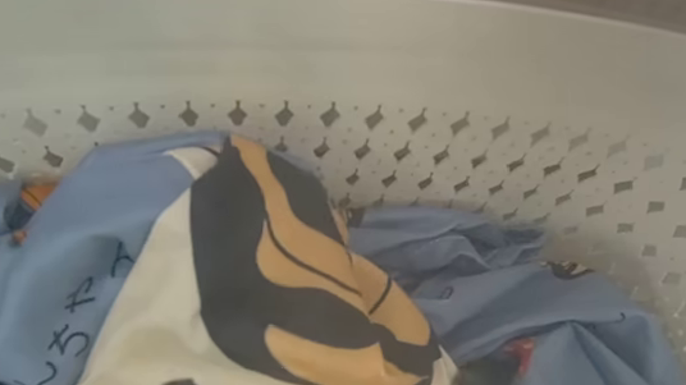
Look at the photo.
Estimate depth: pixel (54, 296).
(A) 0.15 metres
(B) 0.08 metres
(A)

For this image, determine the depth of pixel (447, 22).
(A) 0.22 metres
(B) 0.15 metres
(B)

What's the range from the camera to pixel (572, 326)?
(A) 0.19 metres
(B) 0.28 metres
(A)

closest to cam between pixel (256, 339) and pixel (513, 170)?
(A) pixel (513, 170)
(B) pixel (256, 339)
(B)

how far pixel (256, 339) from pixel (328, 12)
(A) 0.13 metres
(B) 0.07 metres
(B)

